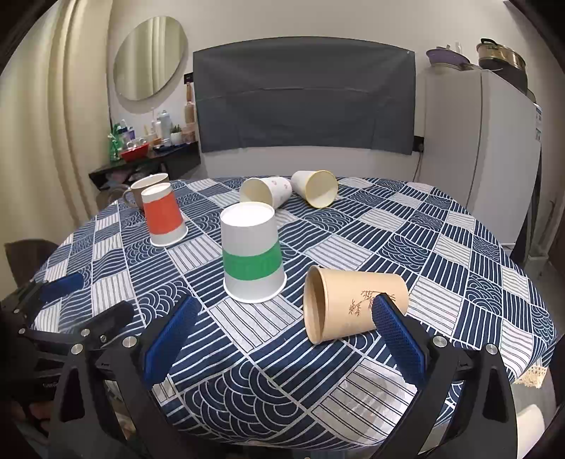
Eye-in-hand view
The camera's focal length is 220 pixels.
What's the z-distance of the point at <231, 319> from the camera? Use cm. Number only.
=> 20.9
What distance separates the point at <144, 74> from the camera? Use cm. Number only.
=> 83.0
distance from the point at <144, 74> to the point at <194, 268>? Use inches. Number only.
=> 53.0
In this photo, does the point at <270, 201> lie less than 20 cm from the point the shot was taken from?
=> No
